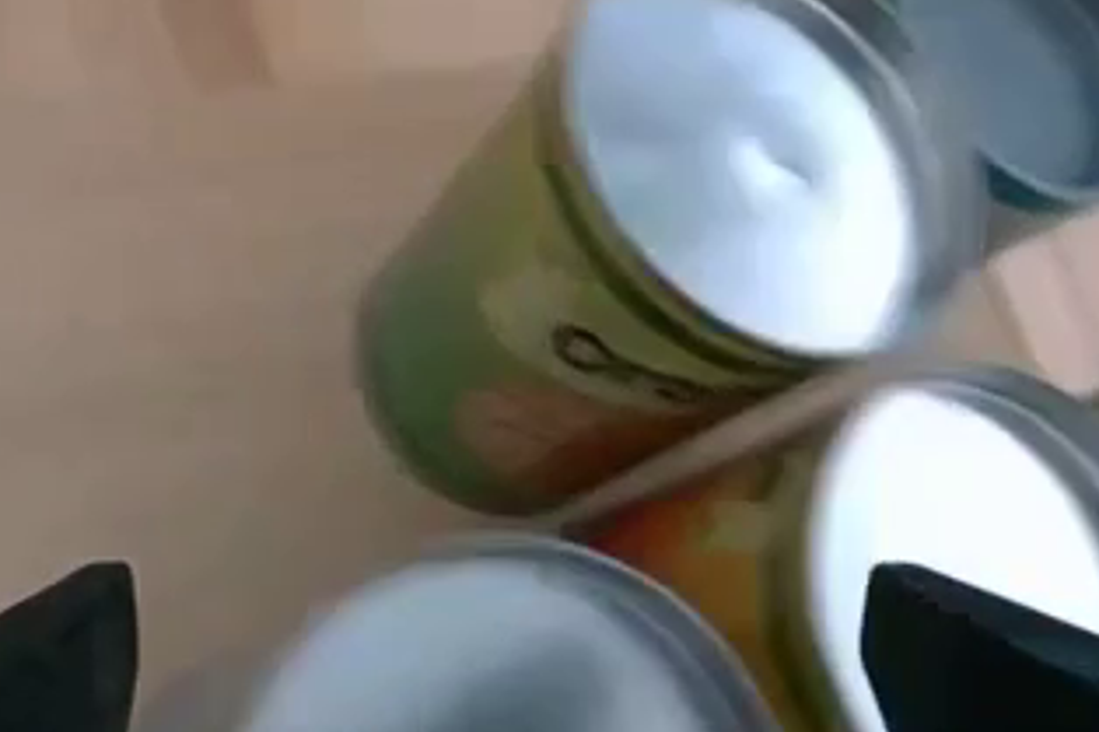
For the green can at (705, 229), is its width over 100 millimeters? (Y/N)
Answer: N
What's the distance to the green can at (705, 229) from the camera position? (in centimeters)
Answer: Roughly 15.0 centimeters from the viewpoint.
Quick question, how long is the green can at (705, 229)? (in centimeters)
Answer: It's 11.3 centimeters long.
